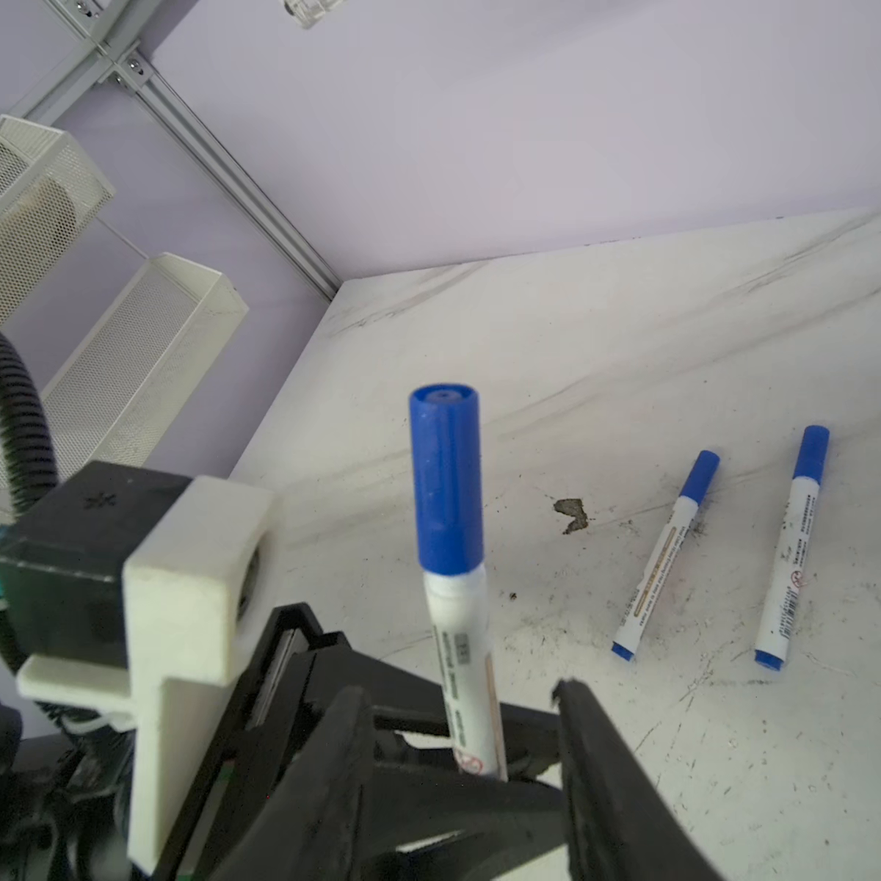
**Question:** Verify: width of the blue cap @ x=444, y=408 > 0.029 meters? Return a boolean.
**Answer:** False

